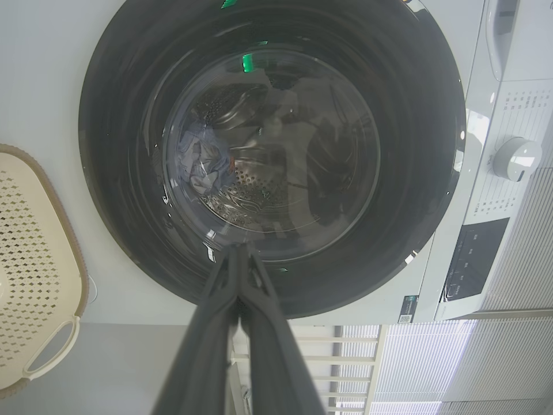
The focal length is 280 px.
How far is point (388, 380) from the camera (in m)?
1.523
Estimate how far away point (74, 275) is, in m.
0.477
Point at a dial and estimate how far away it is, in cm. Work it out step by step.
Location: (516, 160)
Edge pixels: (510, 179), (524, 138)
Apparent span = √((524 - 510)² + (179 - 138)²) = 43 px
True span ≈ 5.3 cm
Distance from the camera = focal length × true span / apparent span = 280 × 5.3 / 43 = 34.5 cm
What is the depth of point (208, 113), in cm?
39.1
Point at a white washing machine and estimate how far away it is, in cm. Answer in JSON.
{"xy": [27, 55], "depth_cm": 34.2}
